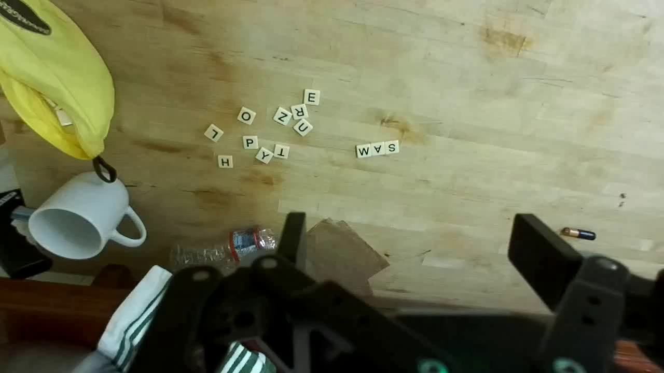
From where the camera stands, is the battery seen at column 578, row 234 or the banana-shaped yellow pouch seen at column 77, row 88 closer?
The banana-shaped yellow pouch.
Please tell me the depth of pixel column 125, row 271 as seen from the camera. Report lengths in cm.
54.0 centimeters.
Is the white mug seen at column 86, row 212 or the flat brown sheet seen at column 342, row 258 the nearer one?
The white mug.
Is pixel column 20, row 335 in excess of 100 centimeters from the lens?
Nope.
How much distance separates the camera from pixel column 129, row 35? Report lengths in cm.
42.9 centimeters.
